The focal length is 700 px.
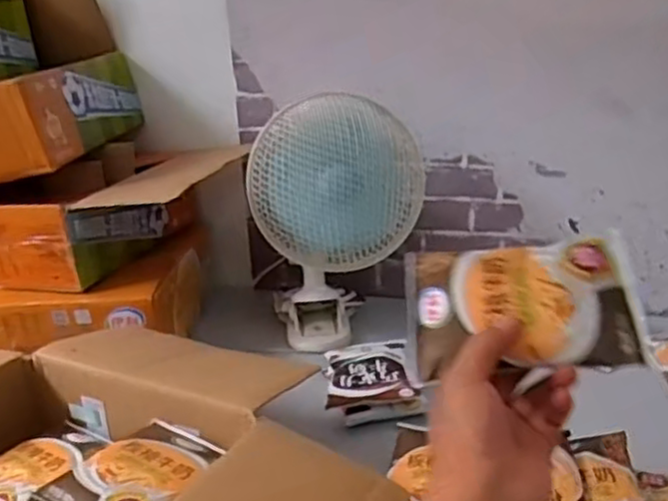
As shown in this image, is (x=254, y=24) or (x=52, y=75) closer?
(x=52, y=75)

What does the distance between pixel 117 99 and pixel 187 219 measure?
198mm

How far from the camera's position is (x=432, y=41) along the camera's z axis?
94.8 centimetres

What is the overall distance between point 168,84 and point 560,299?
806mm

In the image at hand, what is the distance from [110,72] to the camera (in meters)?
1.031

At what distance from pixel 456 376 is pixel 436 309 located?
7.1cm

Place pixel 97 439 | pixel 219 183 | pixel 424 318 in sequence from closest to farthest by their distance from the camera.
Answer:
pixel 424 318 < pixel 97 439 < pixel 219 183

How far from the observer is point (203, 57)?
1034 millimetres

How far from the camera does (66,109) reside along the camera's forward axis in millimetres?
854

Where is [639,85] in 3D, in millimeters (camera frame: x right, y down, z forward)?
(379, -204, 891)

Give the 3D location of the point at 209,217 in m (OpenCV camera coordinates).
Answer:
(-0.197, -0.052, 1.101)

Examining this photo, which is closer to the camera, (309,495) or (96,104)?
(309,495)

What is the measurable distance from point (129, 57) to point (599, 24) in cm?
66.0

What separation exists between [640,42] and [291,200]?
18.39 inches

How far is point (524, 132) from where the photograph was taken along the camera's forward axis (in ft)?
3.122

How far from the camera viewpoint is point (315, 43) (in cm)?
99.2

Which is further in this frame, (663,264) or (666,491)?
(663,264)

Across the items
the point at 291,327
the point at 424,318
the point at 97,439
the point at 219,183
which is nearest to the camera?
the point at 424,318

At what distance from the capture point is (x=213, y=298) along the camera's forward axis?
1092 mm

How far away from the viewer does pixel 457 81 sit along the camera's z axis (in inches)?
37.57

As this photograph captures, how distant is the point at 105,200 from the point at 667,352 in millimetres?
677

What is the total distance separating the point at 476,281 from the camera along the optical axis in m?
0.435

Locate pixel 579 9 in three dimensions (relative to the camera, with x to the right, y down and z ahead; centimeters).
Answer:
(30.3, -29.6, 88.7)
